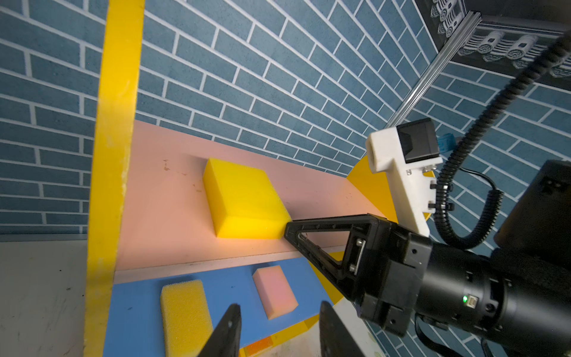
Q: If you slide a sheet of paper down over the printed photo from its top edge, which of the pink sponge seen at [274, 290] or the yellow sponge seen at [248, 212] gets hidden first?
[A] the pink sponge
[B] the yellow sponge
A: [B] the yellow sponge
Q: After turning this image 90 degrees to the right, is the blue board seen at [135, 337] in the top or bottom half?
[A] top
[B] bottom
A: [A] top
